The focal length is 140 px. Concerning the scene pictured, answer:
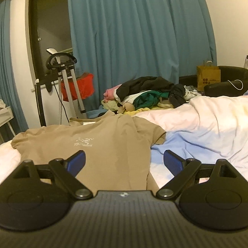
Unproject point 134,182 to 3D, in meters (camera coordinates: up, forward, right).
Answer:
(-0.122, 0.280, 0.022)

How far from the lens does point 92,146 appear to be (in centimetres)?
40.8

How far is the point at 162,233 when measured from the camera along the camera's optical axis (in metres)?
0.037

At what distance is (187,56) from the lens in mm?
1329

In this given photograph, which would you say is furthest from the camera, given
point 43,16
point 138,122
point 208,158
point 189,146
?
point 43,16

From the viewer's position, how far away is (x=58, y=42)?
1371 mm

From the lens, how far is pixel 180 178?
69 millimetres

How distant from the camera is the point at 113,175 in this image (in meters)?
0.308

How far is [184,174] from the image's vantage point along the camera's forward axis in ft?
0.236

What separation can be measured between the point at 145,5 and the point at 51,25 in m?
1.152

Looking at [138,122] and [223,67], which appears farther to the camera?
[223,67]

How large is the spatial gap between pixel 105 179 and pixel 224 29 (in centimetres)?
173.8

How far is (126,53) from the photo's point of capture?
1.330 meters

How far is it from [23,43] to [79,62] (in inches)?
34.52

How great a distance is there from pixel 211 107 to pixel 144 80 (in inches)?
28.26

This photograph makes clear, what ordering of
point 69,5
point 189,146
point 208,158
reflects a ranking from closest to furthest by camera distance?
point 208,158
point 189,146
point 69,5

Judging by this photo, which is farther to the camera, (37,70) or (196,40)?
(37,70)

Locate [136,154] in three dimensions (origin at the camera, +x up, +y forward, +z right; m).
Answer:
(-0.076, 0.343, 0.029)

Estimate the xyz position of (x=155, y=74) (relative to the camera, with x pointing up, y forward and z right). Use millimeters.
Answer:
(531, 1415, 335)

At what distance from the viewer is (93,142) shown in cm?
42.8

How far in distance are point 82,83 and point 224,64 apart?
155.0 centimetres

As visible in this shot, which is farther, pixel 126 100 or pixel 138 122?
pixel 126 100

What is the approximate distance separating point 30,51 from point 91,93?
111.8 cm
